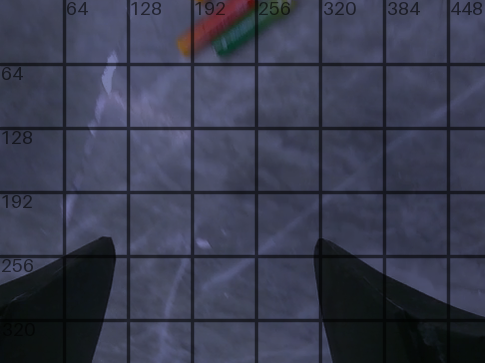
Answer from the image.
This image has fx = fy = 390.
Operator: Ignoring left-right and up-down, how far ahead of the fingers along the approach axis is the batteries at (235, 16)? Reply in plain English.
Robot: 10.2cm.
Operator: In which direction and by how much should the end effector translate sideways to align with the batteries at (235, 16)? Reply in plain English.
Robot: That's 0.8cm to the right.
